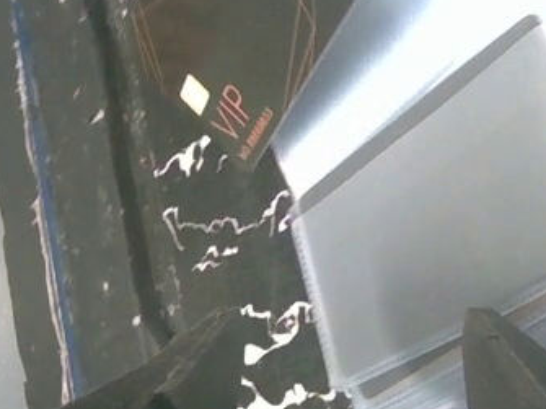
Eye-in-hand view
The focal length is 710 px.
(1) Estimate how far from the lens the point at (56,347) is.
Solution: The camera is 35.6 centimetres from the point at (56,347).
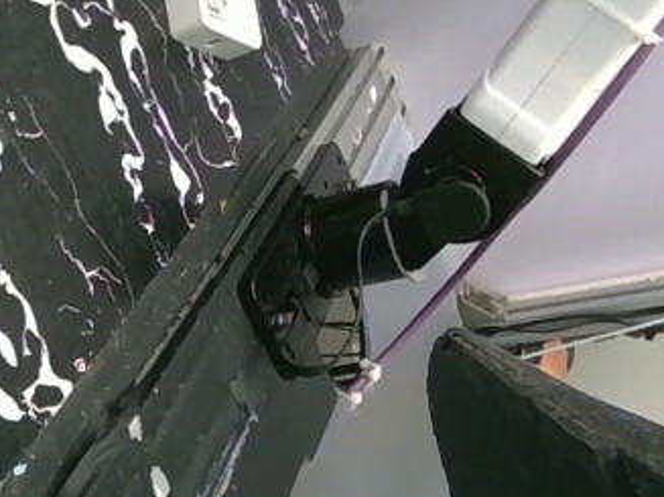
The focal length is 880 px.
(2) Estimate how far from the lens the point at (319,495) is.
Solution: The camera is 52.6 centimetres from the point at (319,495).
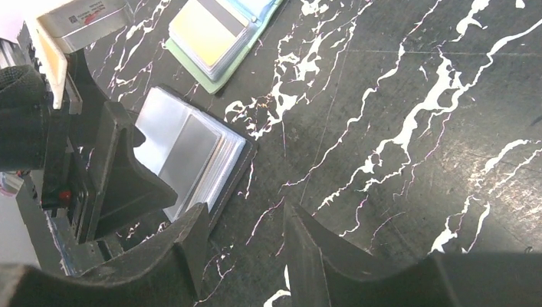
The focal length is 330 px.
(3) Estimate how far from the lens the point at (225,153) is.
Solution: The camera is 28.2 centimetres from the point at (225,153).
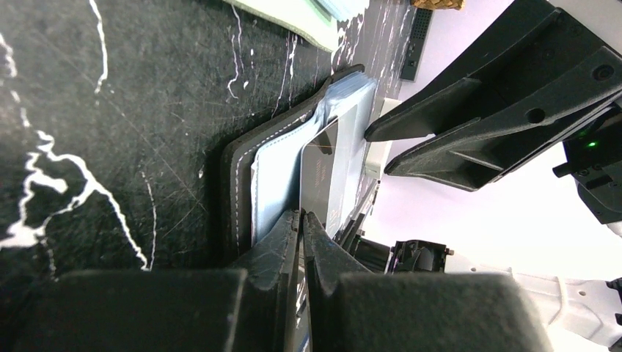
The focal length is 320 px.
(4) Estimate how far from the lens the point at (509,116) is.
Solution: The camera is 17.0 centimetres from the point at (509,116).
